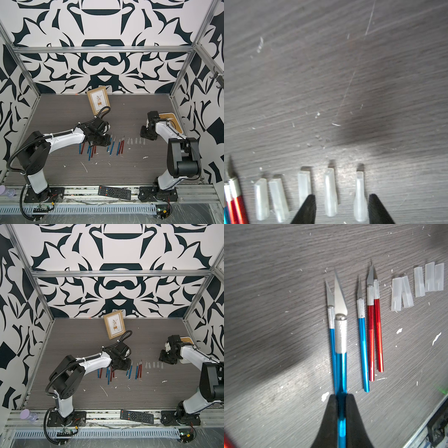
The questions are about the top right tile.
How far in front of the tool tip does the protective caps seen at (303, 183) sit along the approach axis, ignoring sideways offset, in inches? 1.4 inches
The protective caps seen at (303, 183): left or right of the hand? Left
